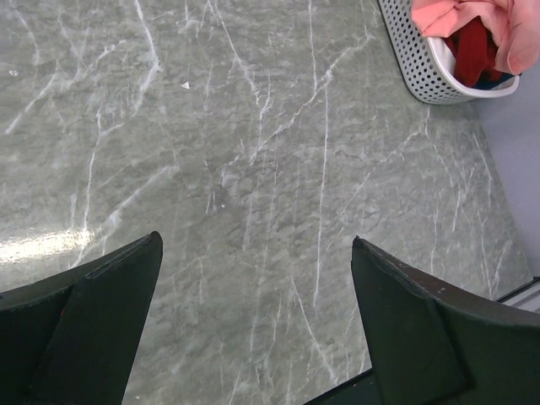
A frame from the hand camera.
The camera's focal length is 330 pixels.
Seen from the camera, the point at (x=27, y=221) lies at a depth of 315 mm.
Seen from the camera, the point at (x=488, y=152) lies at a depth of 667 mm.
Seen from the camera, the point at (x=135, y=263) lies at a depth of 120 mm.
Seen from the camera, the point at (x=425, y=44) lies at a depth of 522 mm.
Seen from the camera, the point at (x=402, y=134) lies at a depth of 566 mm.
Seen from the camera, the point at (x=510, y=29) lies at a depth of 478 mm.
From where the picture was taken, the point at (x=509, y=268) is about 617 mm away.
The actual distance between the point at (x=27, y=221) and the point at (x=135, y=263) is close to 267 mm.
